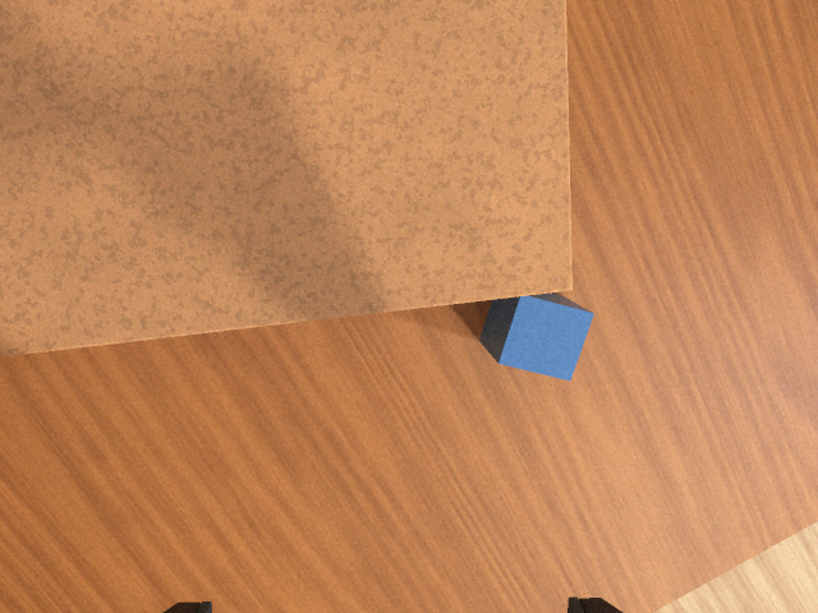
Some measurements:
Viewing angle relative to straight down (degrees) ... 15
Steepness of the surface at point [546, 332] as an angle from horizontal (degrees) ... 0
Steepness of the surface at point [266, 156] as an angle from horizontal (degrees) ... 0
